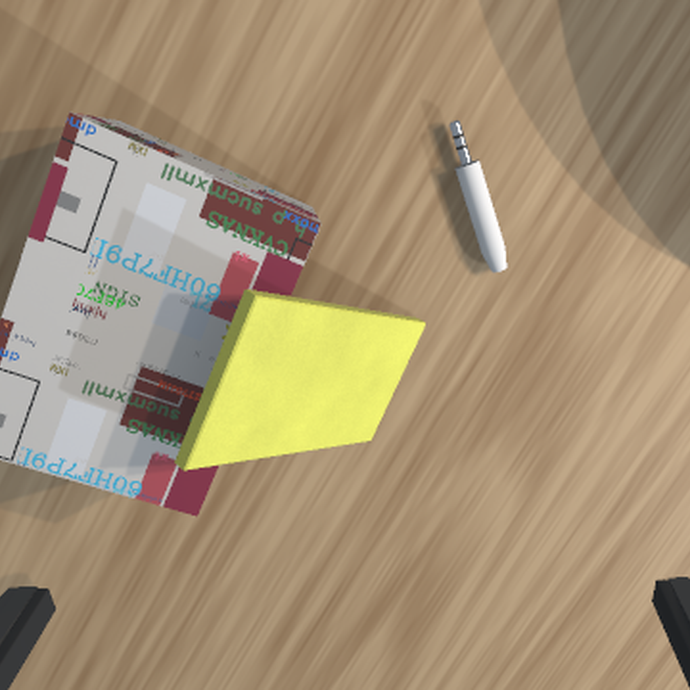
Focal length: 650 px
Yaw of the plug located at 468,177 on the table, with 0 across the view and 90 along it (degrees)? ~69°
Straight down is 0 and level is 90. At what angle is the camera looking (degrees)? ~18°
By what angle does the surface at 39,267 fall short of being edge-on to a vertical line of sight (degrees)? ~90°
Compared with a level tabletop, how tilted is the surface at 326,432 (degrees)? ~46°
